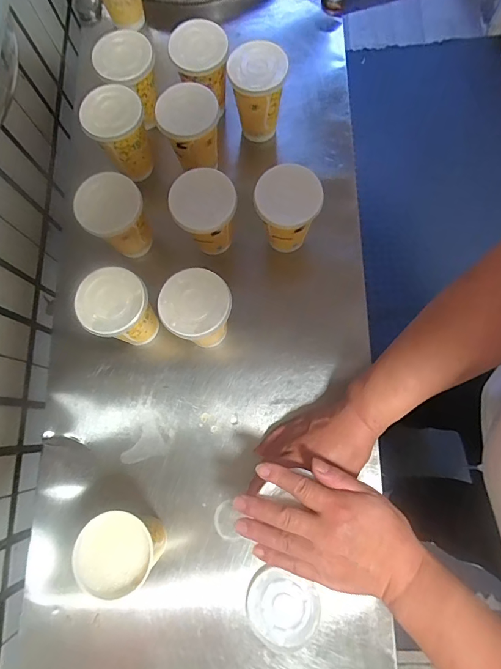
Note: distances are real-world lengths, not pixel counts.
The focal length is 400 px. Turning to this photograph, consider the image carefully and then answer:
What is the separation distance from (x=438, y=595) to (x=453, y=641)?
0.099 feet

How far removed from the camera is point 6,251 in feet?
1.740

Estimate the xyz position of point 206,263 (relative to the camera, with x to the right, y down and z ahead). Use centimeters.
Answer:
(-6.5, -10.5, 60.0)

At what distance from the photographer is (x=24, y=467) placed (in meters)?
0.557

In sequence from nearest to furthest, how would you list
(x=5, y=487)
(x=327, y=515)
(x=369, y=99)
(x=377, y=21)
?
(x=327, y=515)
(x=5, y=487)
(x=377, y=21)
(x=369, y=99)

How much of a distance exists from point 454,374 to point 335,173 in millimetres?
342

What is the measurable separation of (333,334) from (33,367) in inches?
17.36

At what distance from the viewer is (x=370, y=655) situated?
44.1cm

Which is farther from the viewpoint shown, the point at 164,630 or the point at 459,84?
the point at 459,84

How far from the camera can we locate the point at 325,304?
1.833 feet

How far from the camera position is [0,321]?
1.695ft

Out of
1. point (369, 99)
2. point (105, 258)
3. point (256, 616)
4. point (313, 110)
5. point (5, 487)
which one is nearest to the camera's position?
point (256, 616)

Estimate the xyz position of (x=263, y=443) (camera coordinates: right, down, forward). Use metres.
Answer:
(0.015, 0.131, 0.484)

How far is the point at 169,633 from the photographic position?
1.498 ft

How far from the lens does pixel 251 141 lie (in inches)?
23.67

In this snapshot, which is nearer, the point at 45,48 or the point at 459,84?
the point at 45,48

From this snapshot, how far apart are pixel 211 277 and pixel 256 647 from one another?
1.346 feet

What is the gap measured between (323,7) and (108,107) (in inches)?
16.00

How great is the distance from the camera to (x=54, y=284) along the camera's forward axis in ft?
2.103

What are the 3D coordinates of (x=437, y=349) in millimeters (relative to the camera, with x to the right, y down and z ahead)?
(178, 14, 381)

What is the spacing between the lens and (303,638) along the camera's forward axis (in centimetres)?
43.4

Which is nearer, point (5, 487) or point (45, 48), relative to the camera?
point (5, 487)

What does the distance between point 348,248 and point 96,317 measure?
33.7 centimetres
